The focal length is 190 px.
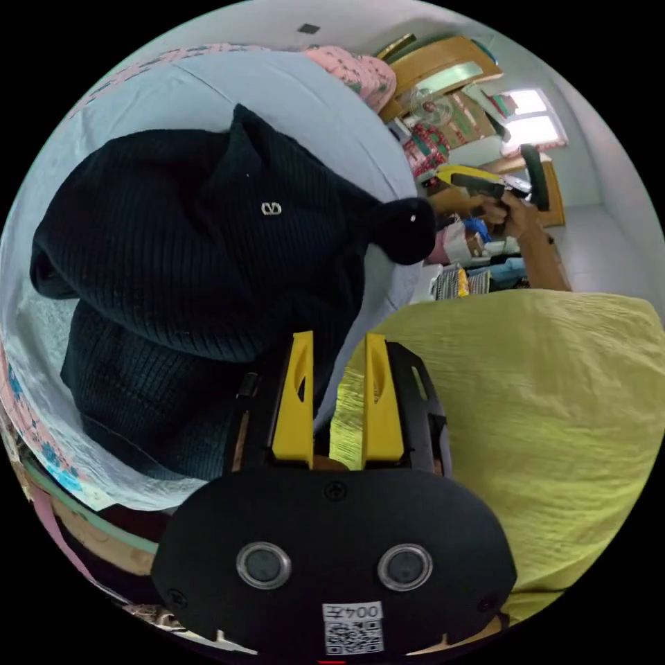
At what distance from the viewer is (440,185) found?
2198 mm

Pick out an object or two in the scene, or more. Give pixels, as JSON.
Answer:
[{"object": "black knit long sleeve", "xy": [188, 264]}, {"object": "pale blue bed sheet", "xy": [296, 97]}]
